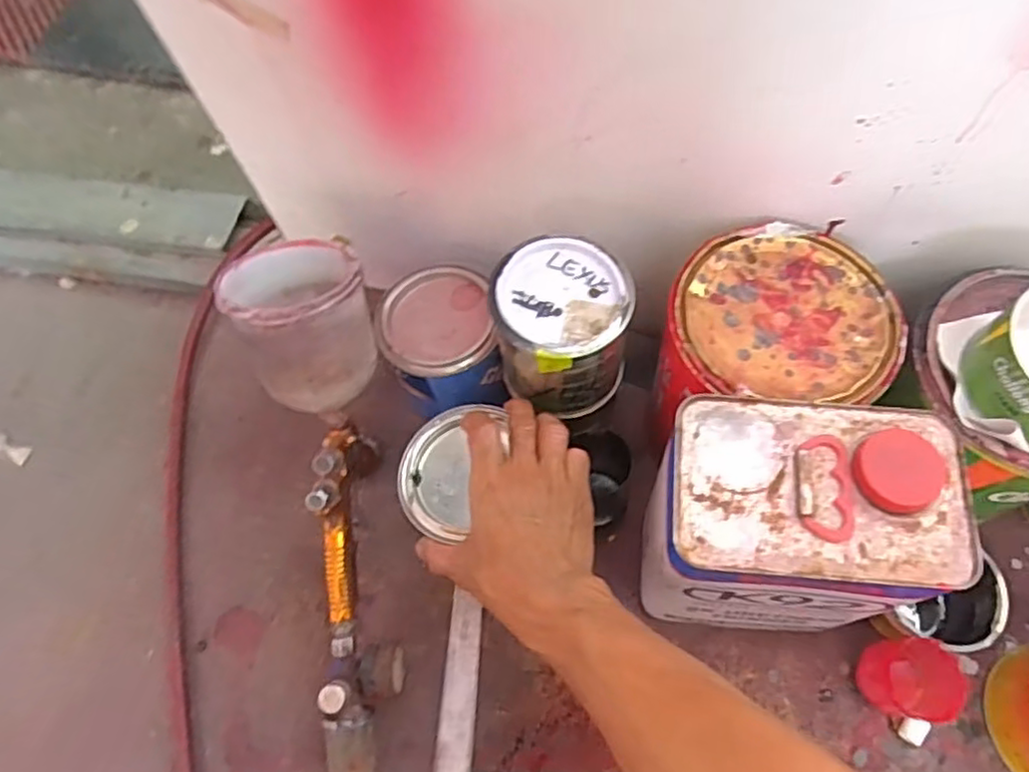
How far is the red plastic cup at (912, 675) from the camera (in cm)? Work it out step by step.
Edges: (854, 680), (969, 681)
Real size: about 9.0 cm
Size in pixels = sqrt((969 - 854)^2 + (681 - 680)^2) = 115 px
Focal length: about 670 px
Distance from the camera = focal length * real size / size in pixels = 670 * 9.0 / 115 = 52.4 cm
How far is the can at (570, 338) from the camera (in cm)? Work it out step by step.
Edges: (561, 236), (562, 419)
Real size: about 14.1 cm
Size in pixels = sqrt((562 - 561)^2 + (419 - 236)^2) = 183 px
Distance from the camera = focal length * real size / size in pixels = 670 * 14.1 / 183 = 51.6 cm
